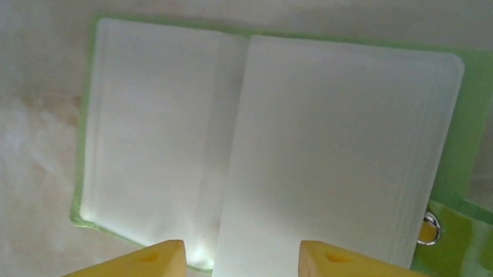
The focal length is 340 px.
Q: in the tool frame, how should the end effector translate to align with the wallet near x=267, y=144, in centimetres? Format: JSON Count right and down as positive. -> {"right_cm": 0.8, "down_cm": -1.8}
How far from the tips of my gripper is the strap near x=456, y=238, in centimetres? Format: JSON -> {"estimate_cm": 5.6}
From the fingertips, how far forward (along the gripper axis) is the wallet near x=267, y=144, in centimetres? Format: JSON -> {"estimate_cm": 3.2}
